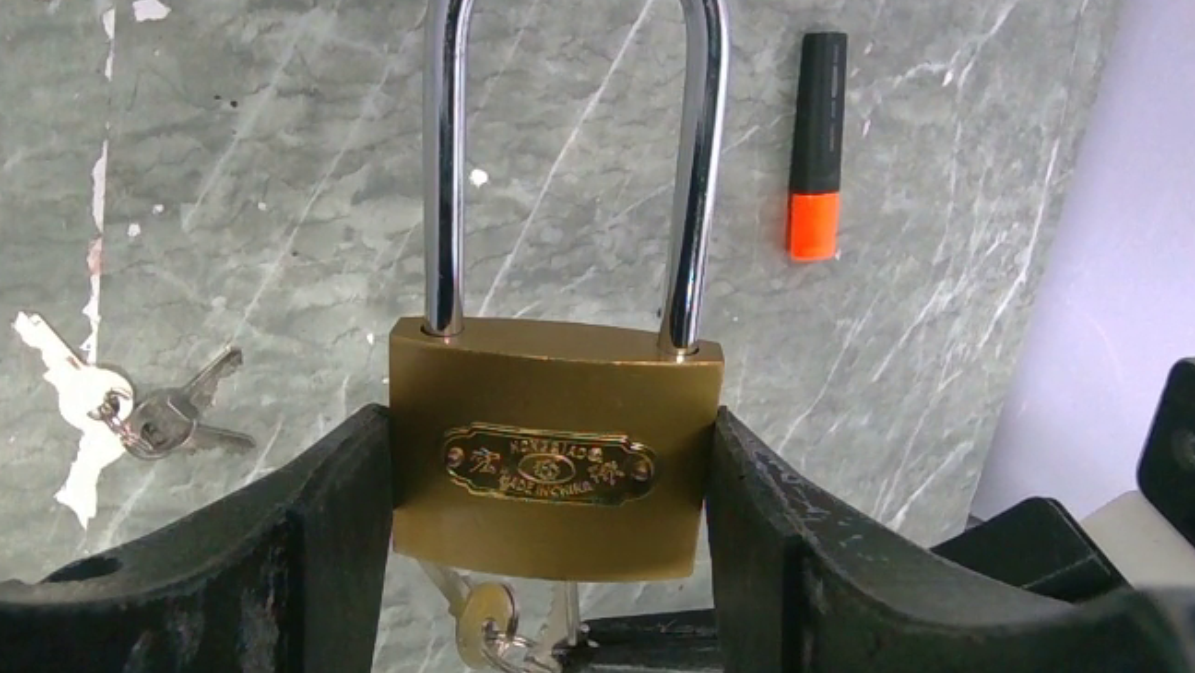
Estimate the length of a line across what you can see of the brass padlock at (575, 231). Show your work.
Real size ~ 4.4 cm
Endpoints: (427, 228), (707, 234)
Apparent size = sqrt((707 - 427)**2 + (234 - 228)**2) = 280 px
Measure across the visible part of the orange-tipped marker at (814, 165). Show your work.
Real size ~ 10.6 cm
Endpoints: (810, 261), (822, 31)
Apparent size = sqrt((822 - 810)**2 + (261 - 31)**2) = 230 px
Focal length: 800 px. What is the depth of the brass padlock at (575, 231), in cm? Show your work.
Depth = focal length * real size / apparent size = 800 * 4.4 / 280 = 12.6 cm
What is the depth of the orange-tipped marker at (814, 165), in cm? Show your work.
Depth = focal length * real size / apparent size = 800 * 10.6 / 230 = 36.9 cm
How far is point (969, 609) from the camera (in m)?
0.06
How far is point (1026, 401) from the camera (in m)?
0.65
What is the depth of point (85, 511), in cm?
23.9
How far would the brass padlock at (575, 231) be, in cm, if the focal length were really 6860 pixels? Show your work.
Depth = focal length * real size / apparent size = 6860 * 4.4 / 280 = 107.8 cm
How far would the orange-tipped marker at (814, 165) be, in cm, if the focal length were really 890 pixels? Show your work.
Depth = focal length * real size / apparent size = 890 * 10.6 / 230 = 41.0 cm
